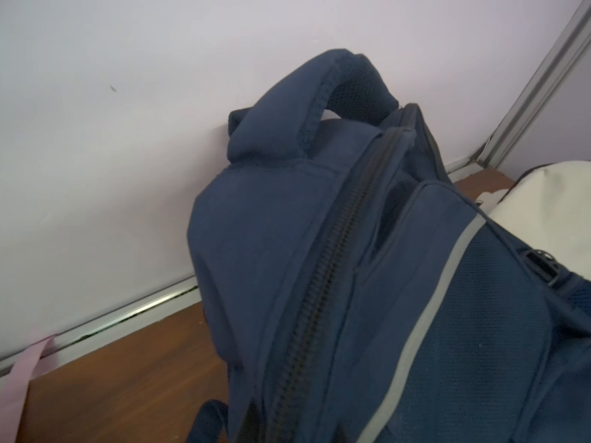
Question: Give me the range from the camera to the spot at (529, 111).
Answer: 42.5 cm.

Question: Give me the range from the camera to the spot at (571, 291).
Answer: 18.6 cm.

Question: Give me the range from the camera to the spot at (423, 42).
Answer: 25.1 cm.

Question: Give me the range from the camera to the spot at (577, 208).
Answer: 28.4 cm.

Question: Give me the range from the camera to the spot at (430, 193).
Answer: 15.8 cm.

